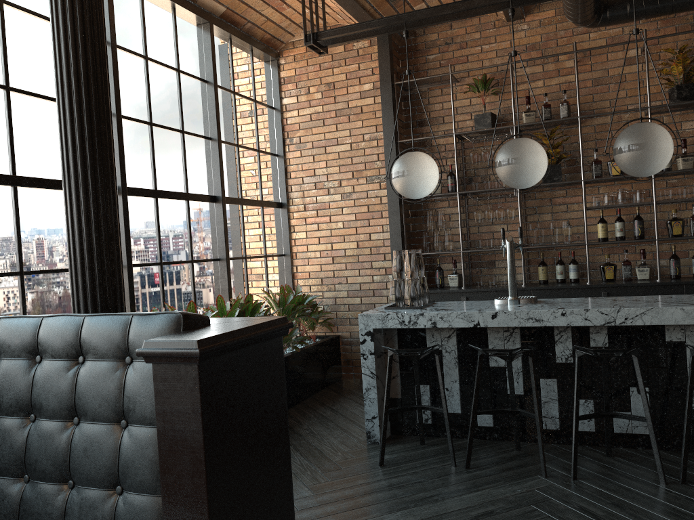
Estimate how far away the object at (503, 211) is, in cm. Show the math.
Edges: (502, 198), (502, 222)
Real size ≈ 23.5 cm
Size in pixels = 222 - 198 = 24 px
Focal length ≈ 600 px
Distance = focal length * real size / size in pixels = 600 * 23.5 / 24 = 587.5 cm
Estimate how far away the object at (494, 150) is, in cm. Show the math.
Edges: (496, 138), (489, 165)
Real size ≈ 26.0 cm
Size in pixels = sqrt((496 - 489)^2 + (165 - 138)^2) = 28 px
Distance = focal length * real size / size in pixels = 600 * 26.0 / 28 = 557.1 cm
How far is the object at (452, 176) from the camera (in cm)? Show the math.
Edges: (450, 164), (452, 192)
Real size ≈ 28.4 cm
Size in pixels = sqrt((452 - 450)^2 + (192 - 164)^2) = 28 px
Distance = focal length * real size / size in pixels = 600 * 28.4 / 28 = 608.6 cm
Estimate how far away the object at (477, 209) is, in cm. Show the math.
Edges: (475, 196), (478, 223)
Real size ≈ 26.9 cm
Size in pixels = sqrt((478 - 475)^2 + (223 - 196)^2) = 27 px
Distance = focal length * real size / size in pixels = 600 * 26.9 / 27 = 597.8 cm
